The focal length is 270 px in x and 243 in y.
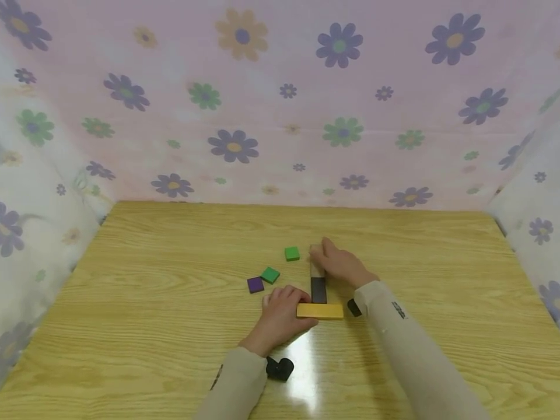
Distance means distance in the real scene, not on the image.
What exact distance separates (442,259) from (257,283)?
0.424 metres

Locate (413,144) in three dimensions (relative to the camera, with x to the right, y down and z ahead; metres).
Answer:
(0.255, -0.140, 0.519)

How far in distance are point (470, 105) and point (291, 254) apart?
1.493 feet

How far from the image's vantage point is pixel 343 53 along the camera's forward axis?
385 millimetres

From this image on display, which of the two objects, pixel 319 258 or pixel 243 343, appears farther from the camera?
pixel 319 258

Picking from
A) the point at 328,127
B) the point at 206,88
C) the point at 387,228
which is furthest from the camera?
the point at 387,228

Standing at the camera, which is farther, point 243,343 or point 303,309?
point 303,309

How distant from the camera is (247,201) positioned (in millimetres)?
727

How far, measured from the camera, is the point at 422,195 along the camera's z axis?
0.656 m

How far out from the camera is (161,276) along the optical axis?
60.1 cm

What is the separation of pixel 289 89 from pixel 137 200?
0.522m

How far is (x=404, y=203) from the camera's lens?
69.3cm

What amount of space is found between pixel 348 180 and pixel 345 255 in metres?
0.190

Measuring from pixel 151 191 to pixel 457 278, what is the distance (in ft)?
2.469

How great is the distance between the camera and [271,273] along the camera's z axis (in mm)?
591

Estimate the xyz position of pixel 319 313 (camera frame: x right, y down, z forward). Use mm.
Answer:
(76, 220, 522)

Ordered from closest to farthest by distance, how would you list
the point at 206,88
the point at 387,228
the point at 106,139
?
the point at 206,88, the point at 106,139, the point at 387,228

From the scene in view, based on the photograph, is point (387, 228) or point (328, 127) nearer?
point (328, 127)

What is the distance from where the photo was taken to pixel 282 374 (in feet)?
1.474

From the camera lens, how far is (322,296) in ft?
1.820

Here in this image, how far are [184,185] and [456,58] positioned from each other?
59.5 centimetres

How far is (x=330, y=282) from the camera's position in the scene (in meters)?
0.577

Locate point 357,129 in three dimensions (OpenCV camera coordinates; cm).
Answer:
(14.0, -16.1, 49.3)
